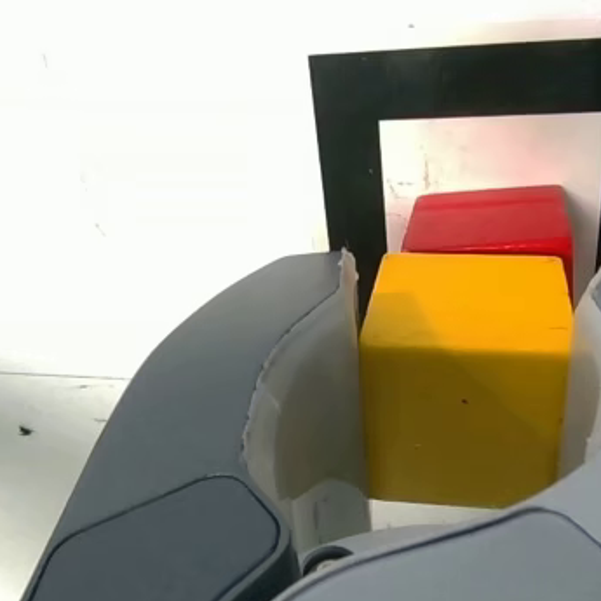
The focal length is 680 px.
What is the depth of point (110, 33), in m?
0.190
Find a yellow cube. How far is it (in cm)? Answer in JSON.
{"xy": [465, 342], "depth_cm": 12.2}
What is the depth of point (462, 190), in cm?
19.4
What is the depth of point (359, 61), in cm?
18.1
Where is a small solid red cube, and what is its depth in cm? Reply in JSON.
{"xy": [516, 220], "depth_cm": 17.1}
